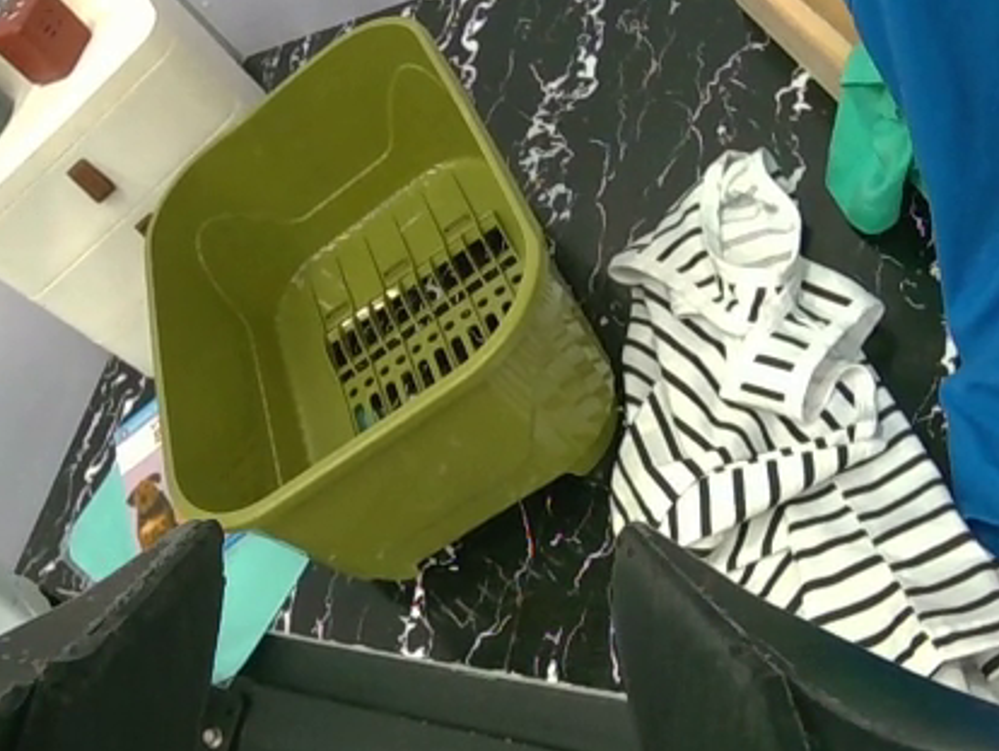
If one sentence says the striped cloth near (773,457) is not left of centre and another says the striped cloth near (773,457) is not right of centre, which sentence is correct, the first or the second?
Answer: the first
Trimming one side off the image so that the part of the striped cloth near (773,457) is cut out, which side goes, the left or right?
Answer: right
